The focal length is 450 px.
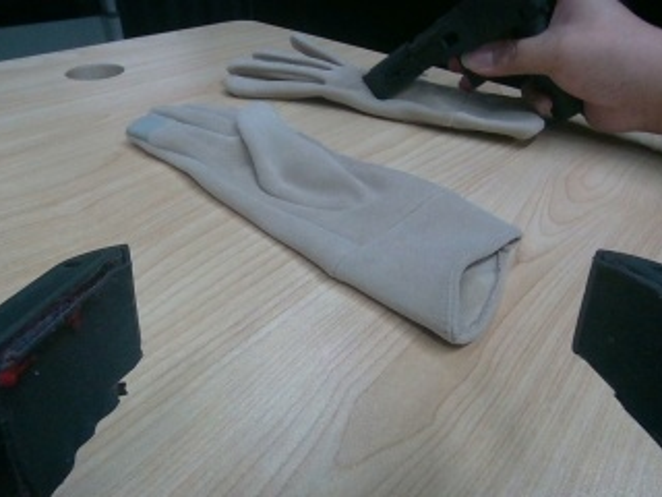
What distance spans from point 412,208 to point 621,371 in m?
0.164

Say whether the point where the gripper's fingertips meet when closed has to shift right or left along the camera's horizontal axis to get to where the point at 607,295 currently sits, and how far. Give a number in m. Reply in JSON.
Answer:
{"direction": "right", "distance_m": 0.046}

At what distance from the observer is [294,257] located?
205 millimetres

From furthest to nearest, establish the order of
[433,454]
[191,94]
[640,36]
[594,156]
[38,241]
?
[191,94]
[594,156]
[640,36]
[38,241]
[433,454]

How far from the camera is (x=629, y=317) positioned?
8.1 cm

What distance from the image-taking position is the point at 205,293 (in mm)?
183

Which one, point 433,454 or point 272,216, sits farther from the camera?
point 272,216

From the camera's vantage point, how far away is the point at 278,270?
19.7 cm

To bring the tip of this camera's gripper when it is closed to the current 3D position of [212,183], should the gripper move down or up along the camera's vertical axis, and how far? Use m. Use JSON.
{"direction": "up", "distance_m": 0.043}

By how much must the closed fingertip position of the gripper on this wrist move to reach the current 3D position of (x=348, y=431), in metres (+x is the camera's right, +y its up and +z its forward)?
(0.000, -0.049, 0.025)

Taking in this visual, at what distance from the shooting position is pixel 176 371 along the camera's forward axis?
0.151 meters

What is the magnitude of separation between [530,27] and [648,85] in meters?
0.078

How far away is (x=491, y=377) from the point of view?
0.158 metres

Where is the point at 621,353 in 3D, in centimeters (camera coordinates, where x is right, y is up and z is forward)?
(5.3, -1.9, 8.3)

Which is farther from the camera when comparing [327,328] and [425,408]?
[327,328]

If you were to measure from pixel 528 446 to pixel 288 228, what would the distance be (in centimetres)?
13.4

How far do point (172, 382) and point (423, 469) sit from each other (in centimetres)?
8.4

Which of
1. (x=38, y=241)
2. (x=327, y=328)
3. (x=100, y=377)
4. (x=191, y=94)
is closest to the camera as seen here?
(x=100, y=377)

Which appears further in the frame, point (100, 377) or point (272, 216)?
point (272, 216)

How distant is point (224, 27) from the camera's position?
1.797 ft

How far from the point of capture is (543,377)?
160 millimetres

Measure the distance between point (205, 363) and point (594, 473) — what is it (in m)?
0.126

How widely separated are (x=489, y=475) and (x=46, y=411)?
0.388 feet

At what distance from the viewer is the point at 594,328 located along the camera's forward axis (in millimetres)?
89

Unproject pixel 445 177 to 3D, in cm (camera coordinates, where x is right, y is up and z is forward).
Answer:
(6.9, 4.3, 27.2)

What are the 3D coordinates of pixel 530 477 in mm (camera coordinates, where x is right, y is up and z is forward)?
(58, -66, 131)

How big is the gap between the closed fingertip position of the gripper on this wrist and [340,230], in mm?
110
